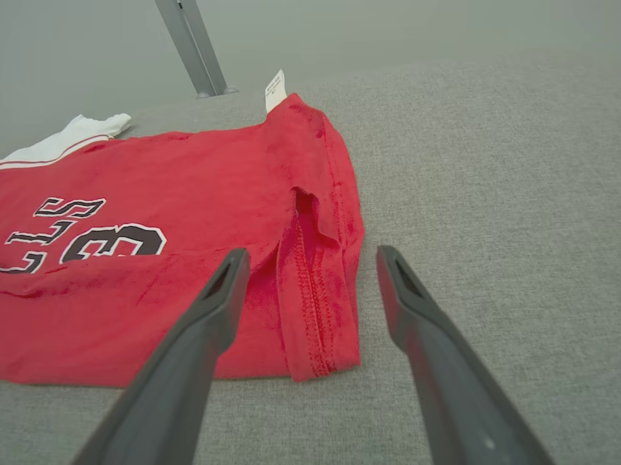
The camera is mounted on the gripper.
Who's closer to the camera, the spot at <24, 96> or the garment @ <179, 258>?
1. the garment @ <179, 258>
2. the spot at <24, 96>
1
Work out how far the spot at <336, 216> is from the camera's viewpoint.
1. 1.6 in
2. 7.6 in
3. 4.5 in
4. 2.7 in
2
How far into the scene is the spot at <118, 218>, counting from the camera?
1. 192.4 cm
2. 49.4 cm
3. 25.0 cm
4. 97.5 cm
3
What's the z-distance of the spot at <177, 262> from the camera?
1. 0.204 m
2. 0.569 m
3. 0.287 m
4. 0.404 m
1
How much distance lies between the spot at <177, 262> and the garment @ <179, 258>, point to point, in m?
0.004 m
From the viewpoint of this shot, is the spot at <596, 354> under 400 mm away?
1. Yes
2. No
1
